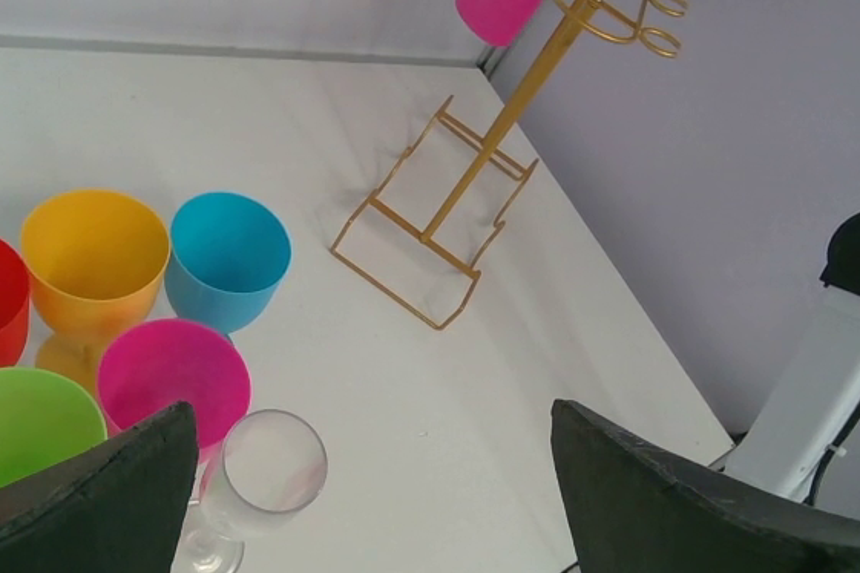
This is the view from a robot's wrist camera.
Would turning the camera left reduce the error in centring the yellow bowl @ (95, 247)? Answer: yes
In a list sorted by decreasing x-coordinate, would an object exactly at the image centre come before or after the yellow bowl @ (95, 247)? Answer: before
